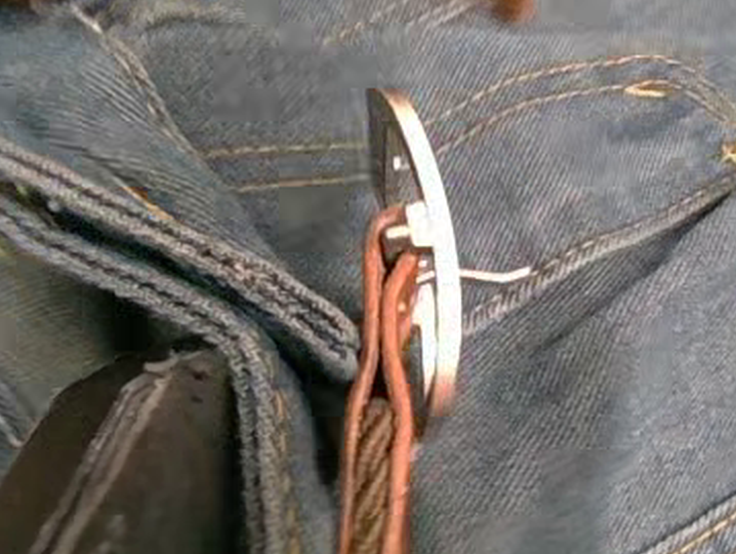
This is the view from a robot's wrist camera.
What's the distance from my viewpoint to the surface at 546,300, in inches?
5.3 inches
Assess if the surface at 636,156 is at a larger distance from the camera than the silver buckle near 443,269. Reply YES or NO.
YES
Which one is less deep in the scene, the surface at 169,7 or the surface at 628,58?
the surface at 169,7
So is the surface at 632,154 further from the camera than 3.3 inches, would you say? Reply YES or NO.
YES
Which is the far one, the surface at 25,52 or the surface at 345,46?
the surface at 345,46
